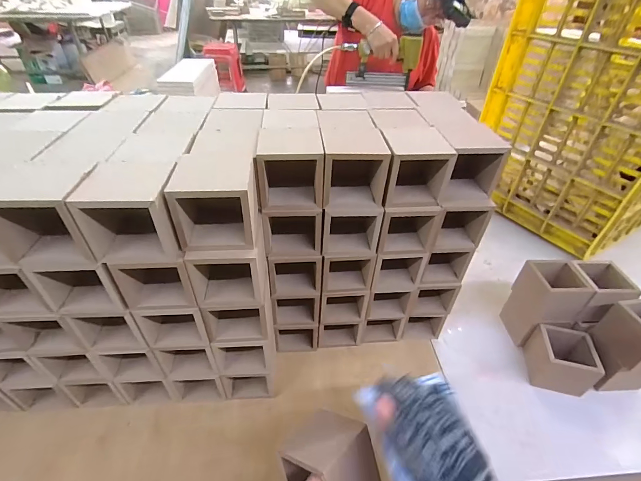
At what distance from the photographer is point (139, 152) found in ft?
0.98

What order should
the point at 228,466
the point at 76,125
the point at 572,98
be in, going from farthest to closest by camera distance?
the point at 572,98, the point at 228,466, the point at 76,125

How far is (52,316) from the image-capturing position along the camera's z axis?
0.997 feet

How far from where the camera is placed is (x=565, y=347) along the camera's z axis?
466 mm

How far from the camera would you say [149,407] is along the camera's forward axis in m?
0.42

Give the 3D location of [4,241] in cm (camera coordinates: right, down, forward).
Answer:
(-24.0, 0.1, 25.4)

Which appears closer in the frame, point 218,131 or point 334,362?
point 218,131

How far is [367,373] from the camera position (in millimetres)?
466

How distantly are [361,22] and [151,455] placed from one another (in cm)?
115.2

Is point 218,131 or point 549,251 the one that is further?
point 549,251

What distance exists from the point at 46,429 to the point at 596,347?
705mm

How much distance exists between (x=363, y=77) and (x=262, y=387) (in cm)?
99.9

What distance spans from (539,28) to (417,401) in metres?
0.66

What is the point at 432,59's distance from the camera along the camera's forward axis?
50.57 inches

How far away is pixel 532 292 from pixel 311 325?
0.31 m

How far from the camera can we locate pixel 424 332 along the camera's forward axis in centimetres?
51.4

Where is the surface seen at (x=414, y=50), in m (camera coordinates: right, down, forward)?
(0.290, -0.587, 1.033)

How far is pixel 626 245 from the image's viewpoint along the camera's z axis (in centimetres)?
74.5

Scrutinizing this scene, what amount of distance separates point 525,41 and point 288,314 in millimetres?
625

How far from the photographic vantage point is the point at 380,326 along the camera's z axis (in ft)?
1.68

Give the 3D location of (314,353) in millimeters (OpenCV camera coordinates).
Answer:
(-8, 163, 480)

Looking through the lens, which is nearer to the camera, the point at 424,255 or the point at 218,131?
the point at 218,131

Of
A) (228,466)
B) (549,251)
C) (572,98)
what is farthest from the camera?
(549,251)
